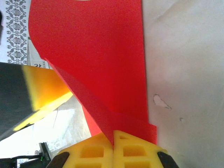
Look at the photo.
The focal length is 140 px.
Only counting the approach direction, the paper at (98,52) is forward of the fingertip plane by 3.4 centimeters.
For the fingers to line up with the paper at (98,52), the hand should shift 1.1 centimeters to the left.
